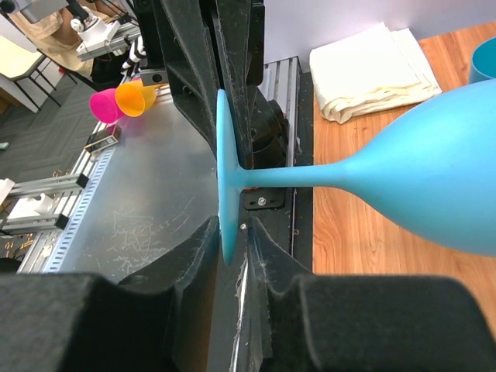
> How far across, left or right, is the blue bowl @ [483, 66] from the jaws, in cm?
25.5 to the right
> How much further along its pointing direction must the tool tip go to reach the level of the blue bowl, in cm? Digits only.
21.5
